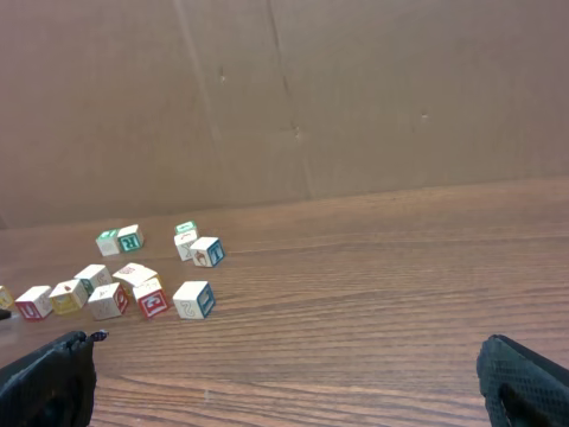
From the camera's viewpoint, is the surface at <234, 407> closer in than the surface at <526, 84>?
Yes.
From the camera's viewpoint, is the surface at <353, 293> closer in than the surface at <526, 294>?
No.
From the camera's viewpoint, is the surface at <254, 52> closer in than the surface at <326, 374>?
No.
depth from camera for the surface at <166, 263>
I'd say 564 mm.
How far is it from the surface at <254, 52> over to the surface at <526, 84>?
Around 382 mm.
